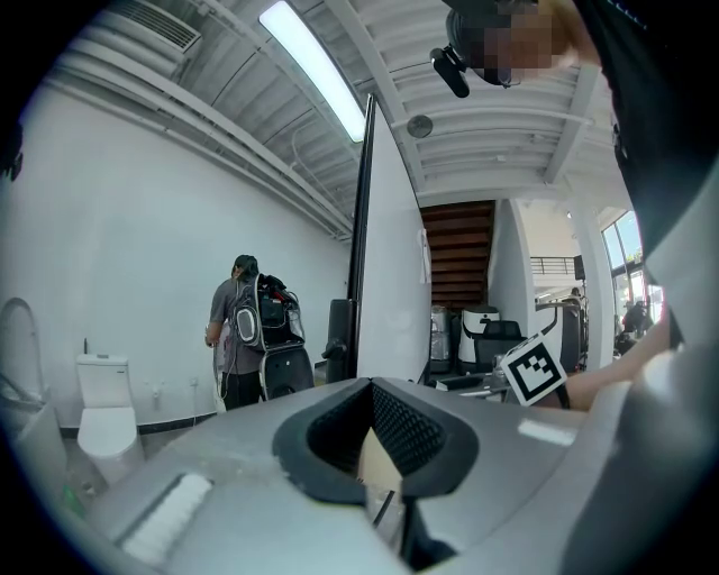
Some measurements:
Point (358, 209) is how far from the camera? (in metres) 0.236 metres
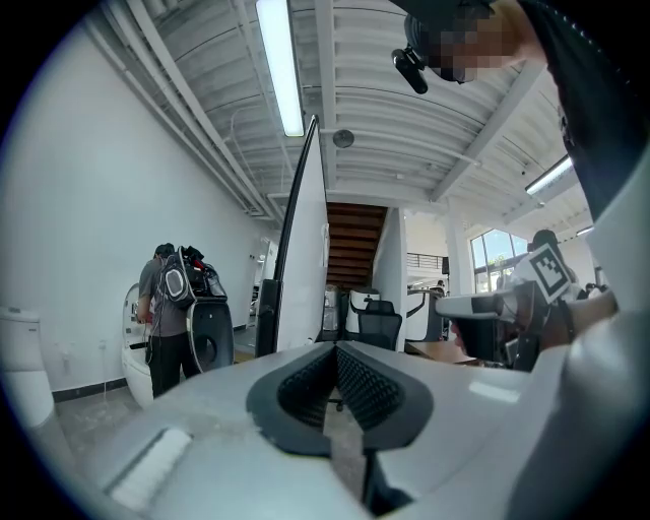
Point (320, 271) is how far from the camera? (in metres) 0.970 metres
